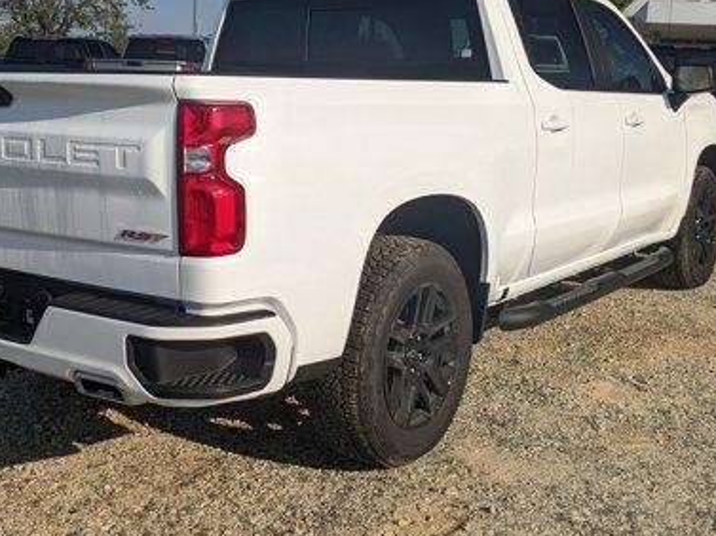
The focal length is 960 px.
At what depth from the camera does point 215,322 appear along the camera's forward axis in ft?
9.41

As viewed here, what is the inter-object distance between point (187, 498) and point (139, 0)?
106 ft

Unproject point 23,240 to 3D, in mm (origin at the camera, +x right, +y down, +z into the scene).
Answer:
(-1130, -93, 3223)

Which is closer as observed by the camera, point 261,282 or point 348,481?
point 261,282

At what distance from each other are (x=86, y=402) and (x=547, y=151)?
94.6 inches

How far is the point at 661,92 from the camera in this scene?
5.79m

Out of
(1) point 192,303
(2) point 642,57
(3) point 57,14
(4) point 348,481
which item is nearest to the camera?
(1) point 192,303

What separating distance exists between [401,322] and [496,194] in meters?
0.74

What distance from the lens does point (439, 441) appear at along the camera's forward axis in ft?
13.3

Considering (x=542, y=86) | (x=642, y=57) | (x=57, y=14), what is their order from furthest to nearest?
(x=57, y=14), (x=642, y=57), (x=542, y=86)

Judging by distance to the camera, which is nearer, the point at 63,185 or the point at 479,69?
the point at 63,185

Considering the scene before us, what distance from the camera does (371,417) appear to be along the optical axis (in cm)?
348

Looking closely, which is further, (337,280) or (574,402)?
(574,402)

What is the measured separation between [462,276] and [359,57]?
1.36m

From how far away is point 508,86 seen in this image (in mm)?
4106

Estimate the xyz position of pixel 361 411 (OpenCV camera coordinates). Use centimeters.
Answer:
(1, 51, 345)

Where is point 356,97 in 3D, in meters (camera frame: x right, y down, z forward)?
(-0.01, -0.57, 3.23)

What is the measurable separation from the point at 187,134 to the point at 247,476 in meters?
1.52

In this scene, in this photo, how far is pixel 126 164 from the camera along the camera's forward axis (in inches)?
113

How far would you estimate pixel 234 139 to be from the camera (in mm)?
2807

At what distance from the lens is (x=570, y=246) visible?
4765mm

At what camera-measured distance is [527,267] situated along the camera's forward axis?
173 inches

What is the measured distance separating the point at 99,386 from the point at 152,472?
2.59 feet
